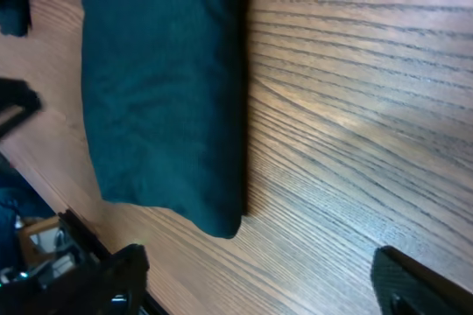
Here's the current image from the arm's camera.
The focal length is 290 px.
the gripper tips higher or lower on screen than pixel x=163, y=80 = lower
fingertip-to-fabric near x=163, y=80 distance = 18.1cm
